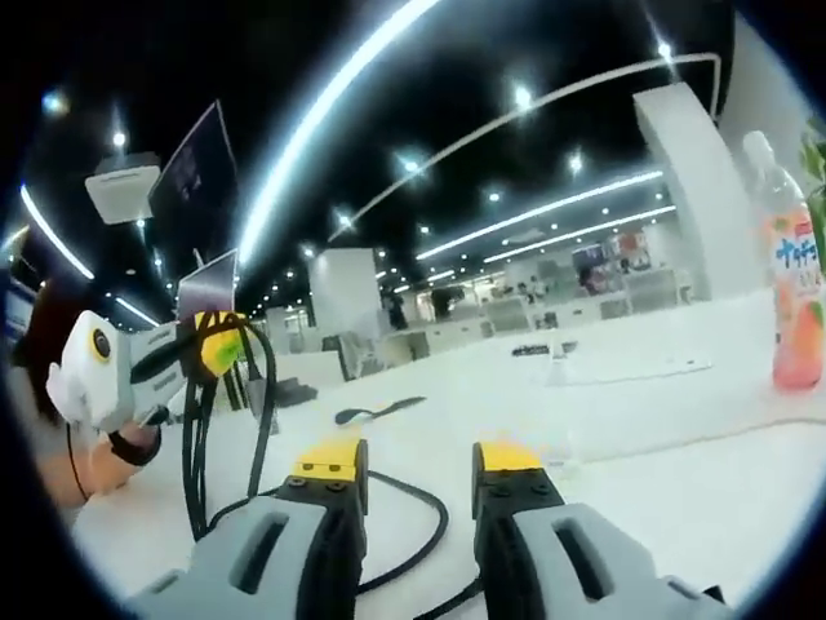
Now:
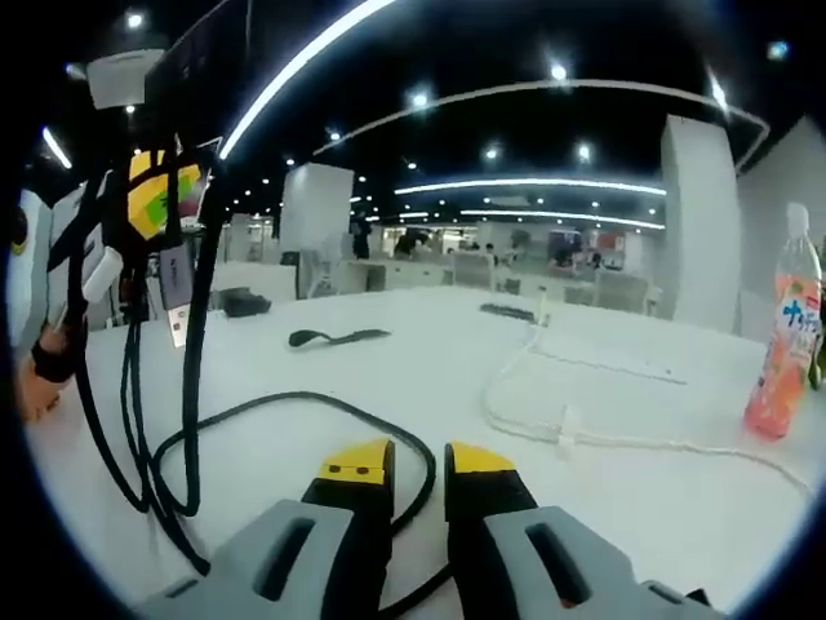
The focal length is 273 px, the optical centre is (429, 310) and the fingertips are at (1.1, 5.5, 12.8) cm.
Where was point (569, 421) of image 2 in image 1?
[597, 443]
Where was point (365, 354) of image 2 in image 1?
[404, 423]
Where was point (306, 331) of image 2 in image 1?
[349, 410]
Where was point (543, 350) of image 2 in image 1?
[570, 380]
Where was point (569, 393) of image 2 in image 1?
[598, 415]
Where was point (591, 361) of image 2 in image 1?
[615, 376]
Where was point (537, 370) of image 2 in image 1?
[566, 400]
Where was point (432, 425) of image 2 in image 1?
[461, 482]
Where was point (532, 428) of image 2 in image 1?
[562, 459]
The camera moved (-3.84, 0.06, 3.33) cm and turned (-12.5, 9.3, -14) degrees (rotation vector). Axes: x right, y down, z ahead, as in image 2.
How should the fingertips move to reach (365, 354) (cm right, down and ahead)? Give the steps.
In image 1: (404, 423)
Lens distortion: too large to triangulate
Depth ≈ 29.4 cm
Right of the camera ≈ -7.0 cm
Down from the camera ≈ 4.9 cm
From the fingertips = (right, down, depth) - fingertips = (-7.0, 4.9, 29.4) - (1.1, 5.5, 12.8) = (-8.1, -0.6, 16.6) cm
Between the fingers? no
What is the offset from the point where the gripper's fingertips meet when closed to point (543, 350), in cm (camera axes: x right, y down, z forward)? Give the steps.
In image 1: (570, 380)
Lens distortion: too large to triangulate
Depth ≈ 33.4 cm
Right of the camera ≈ 15.0 cm
Down from the camera ≈ 5.2 cm
From the fingertips = (right, down, depth) - fingertips = (15.0, 5.2, 33.4) - (1.1, 5.5, 12.8) = (13.9, -0.3, 20.6) cm
Between the fingers? no
